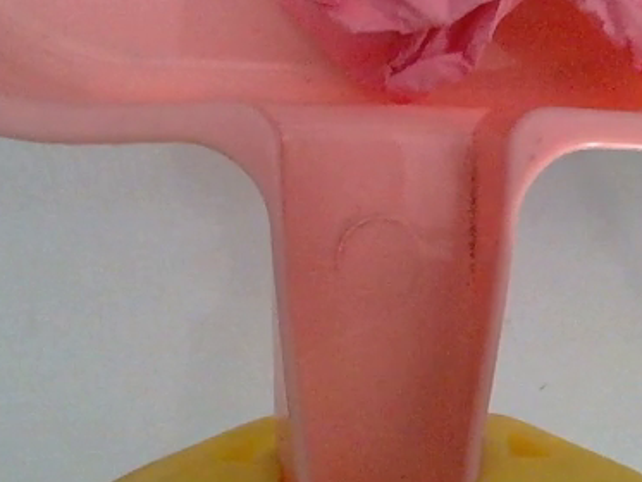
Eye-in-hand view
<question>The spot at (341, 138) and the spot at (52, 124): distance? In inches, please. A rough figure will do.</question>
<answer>1 inch</answer>
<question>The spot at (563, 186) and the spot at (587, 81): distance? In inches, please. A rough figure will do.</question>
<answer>6 inches</answer>
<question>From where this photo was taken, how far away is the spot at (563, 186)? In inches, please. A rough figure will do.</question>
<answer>9 inches</answer>
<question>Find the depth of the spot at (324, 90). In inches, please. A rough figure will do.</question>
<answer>4 inches</answer>
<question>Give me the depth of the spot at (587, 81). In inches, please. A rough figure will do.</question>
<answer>4 inches</answer>
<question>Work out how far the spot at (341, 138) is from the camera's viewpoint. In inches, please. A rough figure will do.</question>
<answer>3 inches</answer>
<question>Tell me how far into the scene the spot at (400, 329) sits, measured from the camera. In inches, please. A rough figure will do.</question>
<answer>3 inches</answer>
